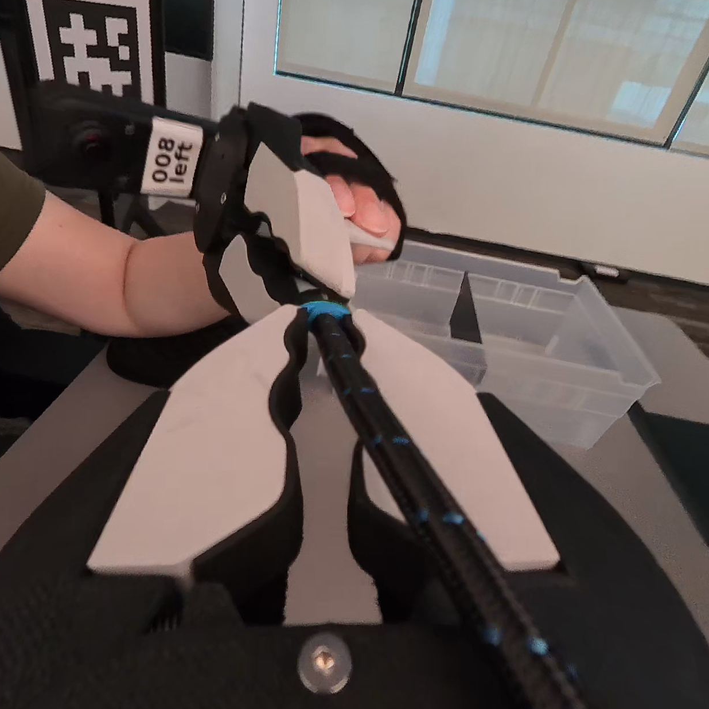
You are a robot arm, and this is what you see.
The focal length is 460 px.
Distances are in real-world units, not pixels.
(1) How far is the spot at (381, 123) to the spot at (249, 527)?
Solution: 291 centimeters.
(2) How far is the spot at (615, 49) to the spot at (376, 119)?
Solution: 128 centimeters.
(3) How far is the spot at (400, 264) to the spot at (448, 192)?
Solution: 246 centimeters.
